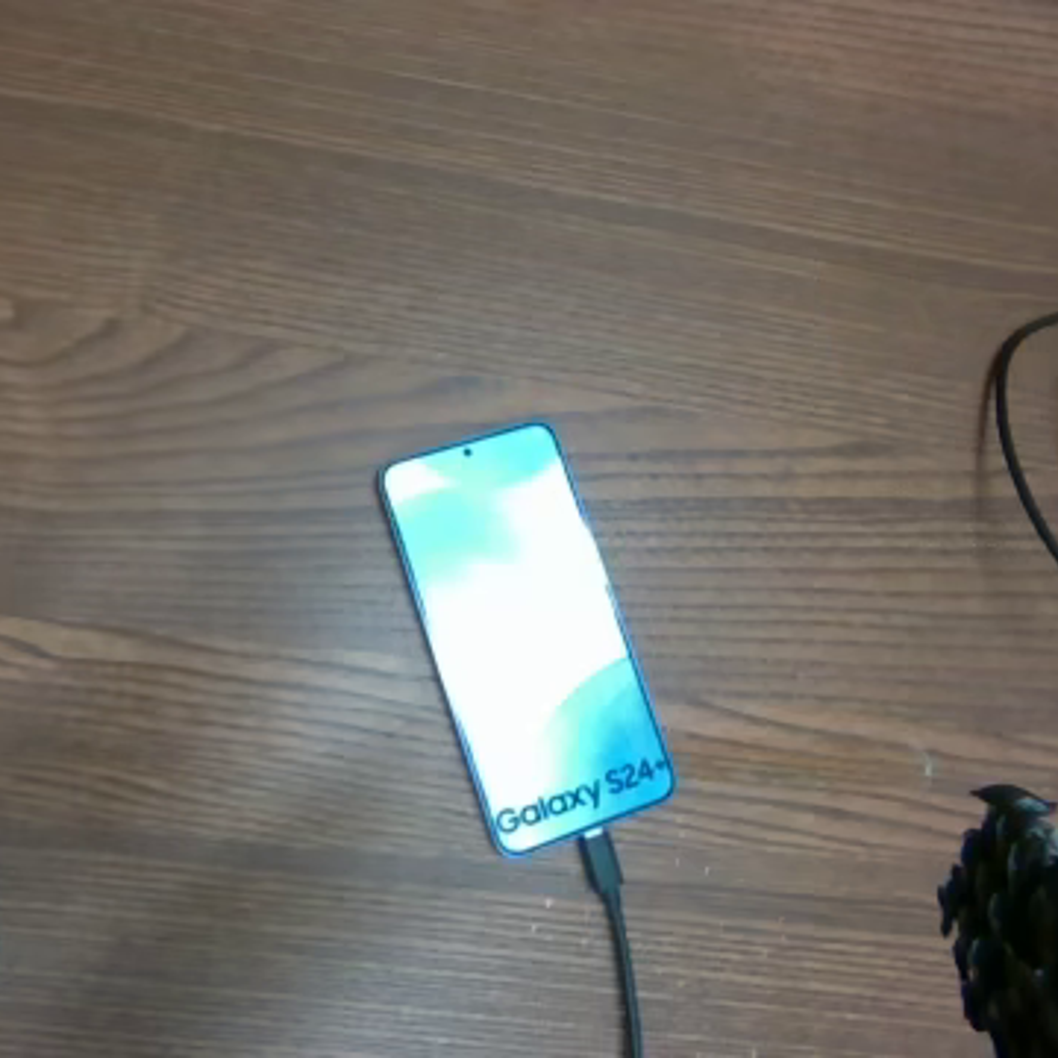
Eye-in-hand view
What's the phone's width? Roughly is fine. 8 centimeters
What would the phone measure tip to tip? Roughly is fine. 16 centimeters
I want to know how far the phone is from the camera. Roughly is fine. 37 centimeters
